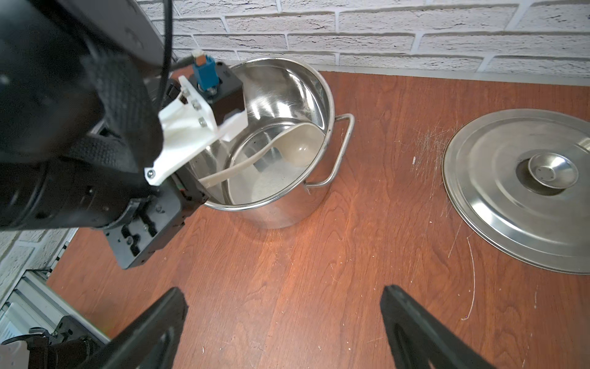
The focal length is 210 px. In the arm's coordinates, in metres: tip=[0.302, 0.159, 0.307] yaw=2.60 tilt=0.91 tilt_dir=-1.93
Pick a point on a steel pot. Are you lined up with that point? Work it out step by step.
Steel pot: at (281, 201)
Spot straight below the gripper: (324, 287)
Offset right in the image: about -0.040 m
Offset up in the image: about 0.097 m
Image right, in the arm's axes = (cos(yaw), sin(yaw)) = (cos(2.60), sin(2.60)) = (-0.857, 0.516)
Image up, in the arm's axes = (-sin(yaw), cos(yaw)) = (-0.516, -0.857)
Move = offset right * image right + offset up * image up = -0.040 * (-0.857, 0.516) + 0.097 * (-0.516, -0.857) = (-0.016, -0.104) m
New position = tip + move = (0.302, 0.159) + (-0.016, -0.104) = (0.286, 0.055) m
Distance to move = sqrt((-0.016)^2 + (-0.104)^2) = 0.105 m
Lined up (within 0.02 m)? 0.105 >= 0.02, so no
